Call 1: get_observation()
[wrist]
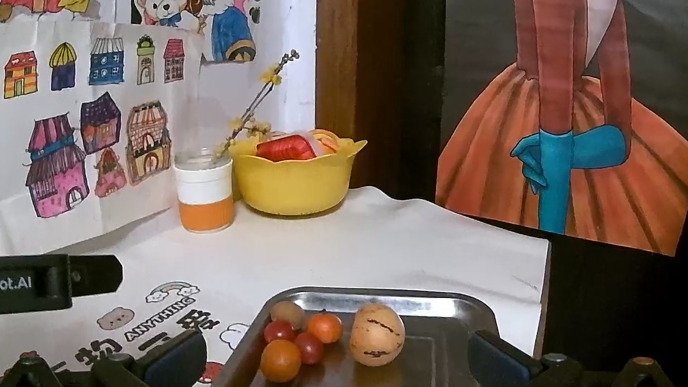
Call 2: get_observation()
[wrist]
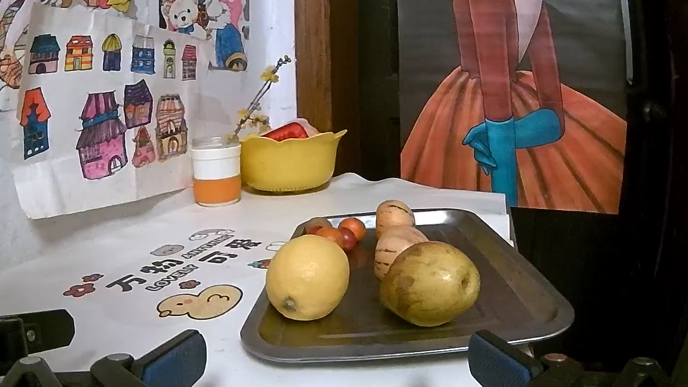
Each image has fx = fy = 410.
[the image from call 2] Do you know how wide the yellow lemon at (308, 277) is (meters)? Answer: approximately 0.052 meters
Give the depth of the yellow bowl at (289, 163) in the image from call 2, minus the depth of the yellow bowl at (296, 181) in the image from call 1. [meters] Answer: 0.114 meters
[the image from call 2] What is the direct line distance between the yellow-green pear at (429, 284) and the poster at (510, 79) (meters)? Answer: approximately 0.844 meters
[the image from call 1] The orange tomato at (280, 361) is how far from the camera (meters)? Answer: approximately 0.271 meters
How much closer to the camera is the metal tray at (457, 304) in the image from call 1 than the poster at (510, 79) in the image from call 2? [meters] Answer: 0.511 meters
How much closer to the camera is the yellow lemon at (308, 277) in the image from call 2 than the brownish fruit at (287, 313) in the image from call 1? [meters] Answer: 0.087 meters
